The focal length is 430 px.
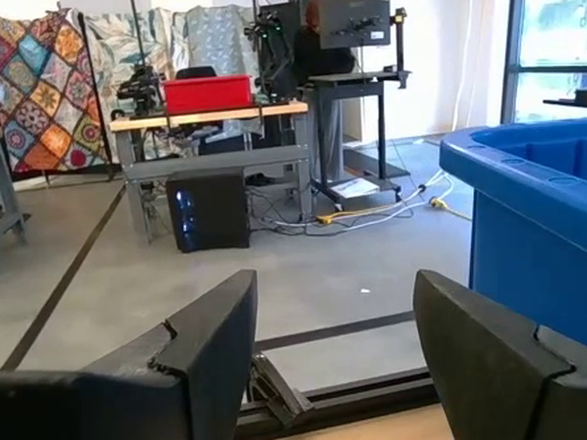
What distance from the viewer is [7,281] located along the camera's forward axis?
2536 millimetres

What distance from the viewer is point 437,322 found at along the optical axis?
0.091 metres

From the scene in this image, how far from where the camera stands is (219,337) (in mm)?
72

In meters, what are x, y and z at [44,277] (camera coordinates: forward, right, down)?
(2.542, -1.486, 0.342)

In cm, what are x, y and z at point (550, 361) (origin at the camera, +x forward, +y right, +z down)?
(6.2, 3.8, 2.1)

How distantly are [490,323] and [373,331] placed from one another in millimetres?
1806

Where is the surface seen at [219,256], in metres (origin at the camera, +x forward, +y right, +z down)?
(2.665, -0.459, 0.225)

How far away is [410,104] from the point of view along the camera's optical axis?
16.671ft

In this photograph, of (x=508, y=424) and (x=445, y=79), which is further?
(x=445, y=79)

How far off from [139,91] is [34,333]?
1643 mm

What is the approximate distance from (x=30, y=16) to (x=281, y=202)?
11.707 ft

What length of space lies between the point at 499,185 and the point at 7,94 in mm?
5701

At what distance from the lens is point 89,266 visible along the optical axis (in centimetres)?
264.4

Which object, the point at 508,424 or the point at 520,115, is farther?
the point at 520,115

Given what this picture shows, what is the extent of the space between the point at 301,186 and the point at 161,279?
119.0 cm

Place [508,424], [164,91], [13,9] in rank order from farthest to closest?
[13,9] > [164,91] > [508,424]

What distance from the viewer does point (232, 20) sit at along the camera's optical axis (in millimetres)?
4775

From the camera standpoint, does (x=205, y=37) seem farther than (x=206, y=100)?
Yes

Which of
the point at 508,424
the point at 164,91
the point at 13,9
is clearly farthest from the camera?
the point at 13,9

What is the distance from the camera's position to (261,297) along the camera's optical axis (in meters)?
2.151

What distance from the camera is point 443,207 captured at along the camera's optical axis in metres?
3.231

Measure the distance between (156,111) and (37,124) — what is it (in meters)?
2.830

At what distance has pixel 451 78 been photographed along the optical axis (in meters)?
5.052
